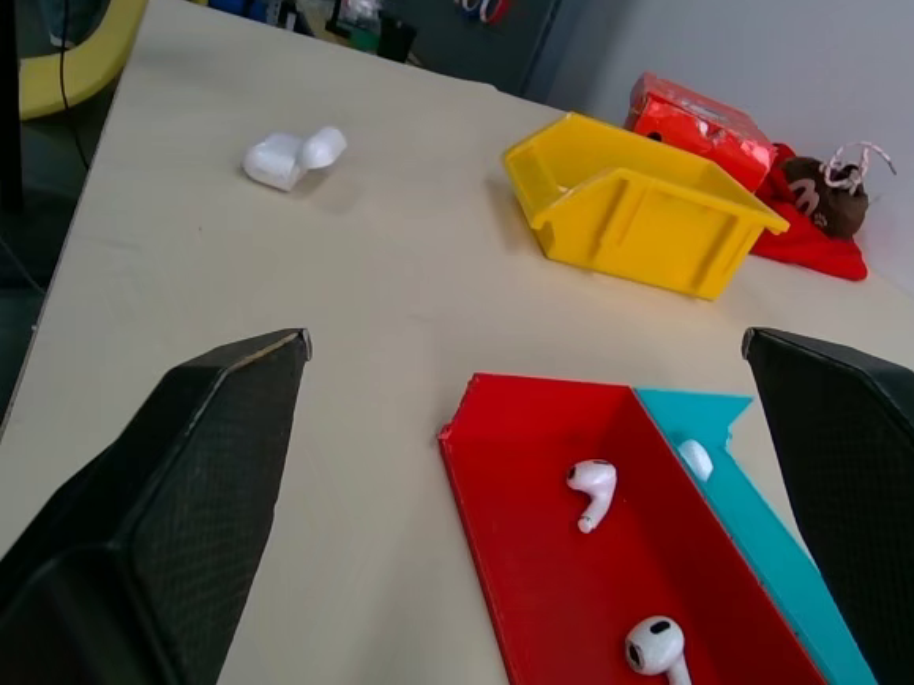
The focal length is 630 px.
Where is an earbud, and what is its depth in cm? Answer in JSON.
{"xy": [594, 479], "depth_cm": 24.7}
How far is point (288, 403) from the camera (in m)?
0.09
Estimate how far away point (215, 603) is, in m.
0.07
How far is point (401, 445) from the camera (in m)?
0.24
